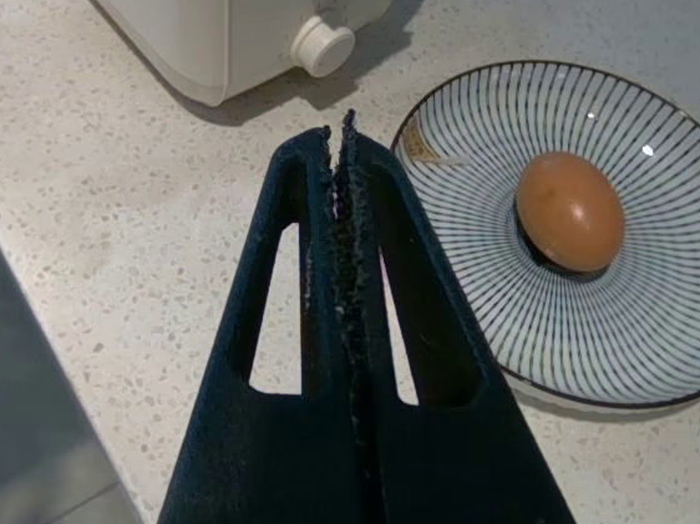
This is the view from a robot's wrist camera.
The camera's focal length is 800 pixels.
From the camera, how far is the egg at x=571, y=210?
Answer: 35.8 cm.
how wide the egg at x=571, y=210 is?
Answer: 4.3 cm.
